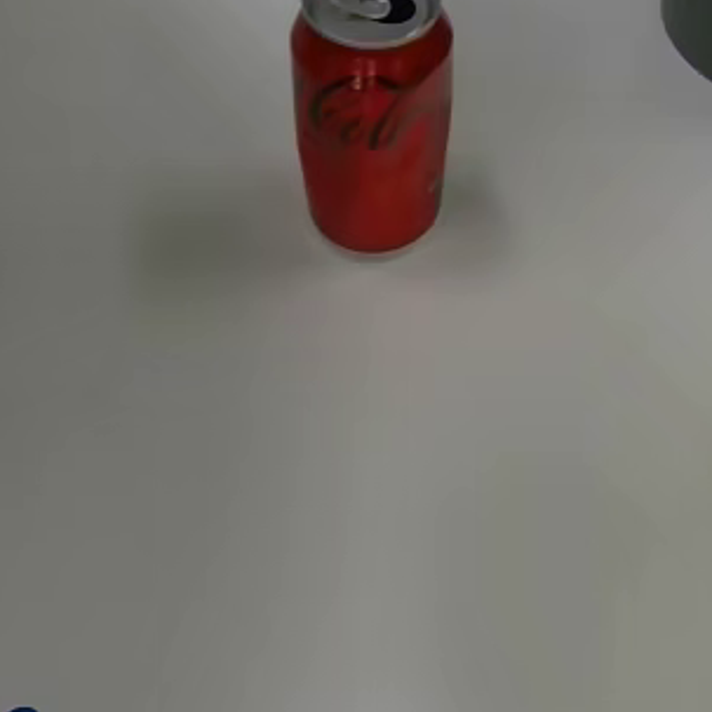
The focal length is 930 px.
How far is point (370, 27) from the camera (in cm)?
35.6
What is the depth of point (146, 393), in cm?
41.0
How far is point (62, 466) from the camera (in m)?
0.39
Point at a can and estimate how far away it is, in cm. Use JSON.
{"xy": [372, 62], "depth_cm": 35.5}
